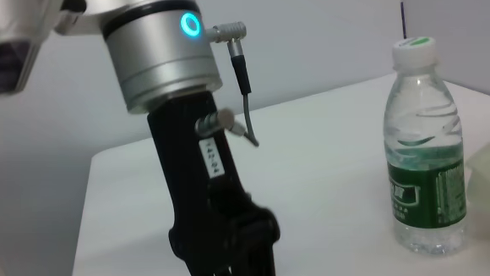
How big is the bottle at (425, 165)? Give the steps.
Actual size: about 17.9 cm
Endpoints: (415, 38), (432, 254)
Size in pixels = sqrt((432 - 415)^2 + (254 - 38)^2) = 217 px
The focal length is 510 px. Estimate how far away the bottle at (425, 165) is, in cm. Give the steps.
Depth = focal length * actual size / size in pixels = 510 * 17.9 / 217 = 42.1 cm
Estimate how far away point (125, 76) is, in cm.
32.1
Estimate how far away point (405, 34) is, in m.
0.933
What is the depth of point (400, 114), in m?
0.404
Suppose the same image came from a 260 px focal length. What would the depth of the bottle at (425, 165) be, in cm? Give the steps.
Depth = focal length * actual size / size in pixels = 260 * 17.9 / 217 = 21.4 cm
